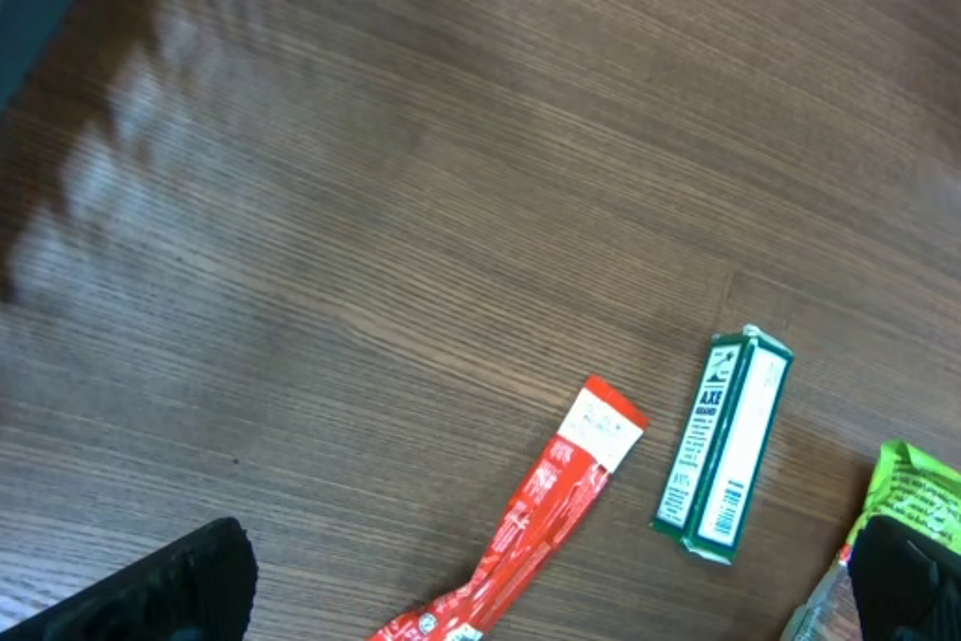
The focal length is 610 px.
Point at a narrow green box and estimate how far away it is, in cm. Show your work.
Pixel: (730, 420)
Edges: (689, 551), (762, 331)
Size in pixels = √((762 - 689)² + (551 - 331)²) = 232 px
Real size ≈ 9.9 cm
Distance = focal length · real size / size in pixels = 610 · 9.9 / 232 = 26.0 cm
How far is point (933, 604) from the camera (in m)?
0.07
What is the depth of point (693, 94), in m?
0.31
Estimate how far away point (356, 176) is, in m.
0.26
